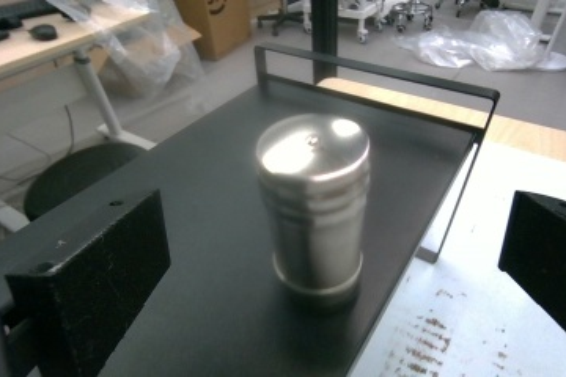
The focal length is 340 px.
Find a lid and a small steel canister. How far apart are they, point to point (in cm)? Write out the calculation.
Lid: pixel (313, 145), depth ≈ 11.5 cm
Small steel canister: pixel (313, 168), depth ≈ 10.7 cm
Difference in the image plane ≈ 0.8 cm
Depth difference = 11.5 - 10.7 = 0.8 cm
Straight-line distance = sqrt(difference in the image plane^2 + depth difference^2) = sqrt(0.8^2 + 0.8^2) = 1.1 cm
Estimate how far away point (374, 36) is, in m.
2.555
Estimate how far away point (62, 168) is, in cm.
87.7
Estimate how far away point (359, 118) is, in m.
0.278
